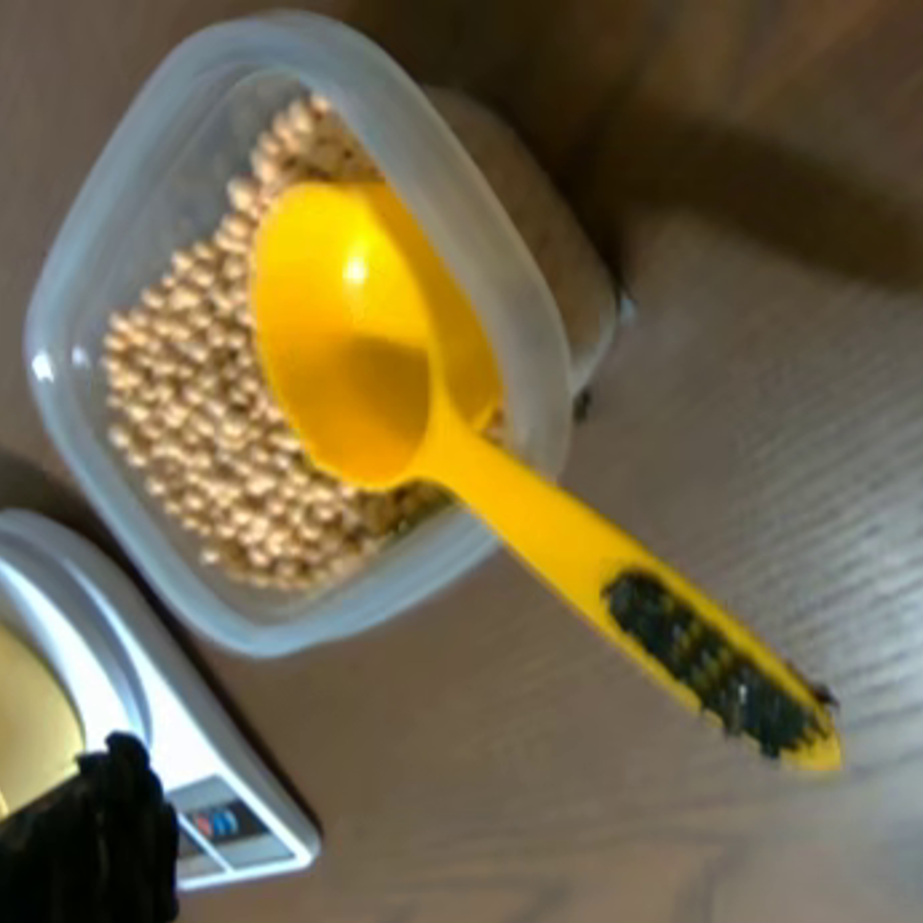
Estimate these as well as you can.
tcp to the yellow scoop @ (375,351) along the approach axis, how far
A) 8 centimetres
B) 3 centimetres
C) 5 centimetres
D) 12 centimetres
D)
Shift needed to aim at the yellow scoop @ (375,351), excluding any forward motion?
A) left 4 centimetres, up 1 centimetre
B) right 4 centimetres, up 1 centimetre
A)
